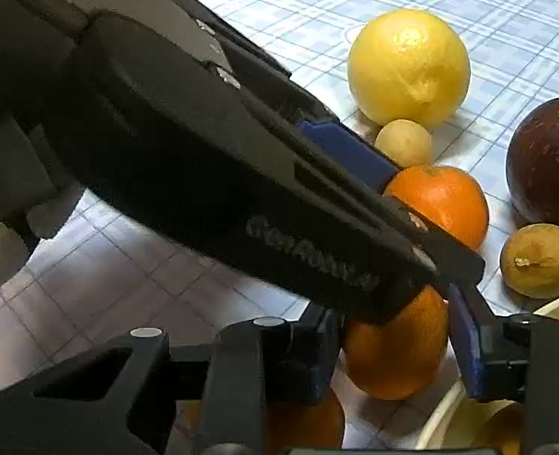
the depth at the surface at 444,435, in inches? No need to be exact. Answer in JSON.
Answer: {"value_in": 5}
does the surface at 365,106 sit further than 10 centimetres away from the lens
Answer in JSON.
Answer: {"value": true}
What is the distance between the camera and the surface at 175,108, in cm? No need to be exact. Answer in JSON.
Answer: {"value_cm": 8}
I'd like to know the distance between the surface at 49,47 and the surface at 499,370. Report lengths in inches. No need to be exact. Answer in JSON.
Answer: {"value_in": 3}
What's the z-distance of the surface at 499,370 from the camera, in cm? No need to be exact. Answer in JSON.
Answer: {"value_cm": 9}
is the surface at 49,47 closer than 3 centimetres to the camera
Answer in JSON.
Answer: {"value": false}
